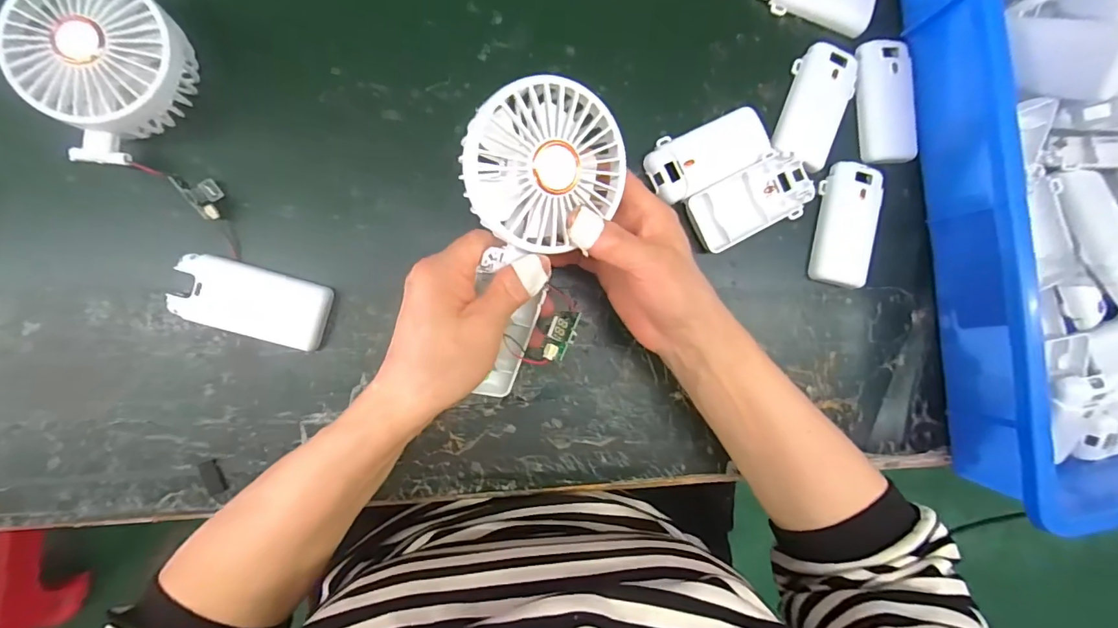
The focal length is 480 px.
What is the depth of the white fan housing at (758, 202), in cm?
35.8
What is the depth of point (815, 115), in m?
0.354
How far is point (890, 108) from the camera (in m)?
0.365
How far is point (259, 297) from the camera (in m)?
0.303
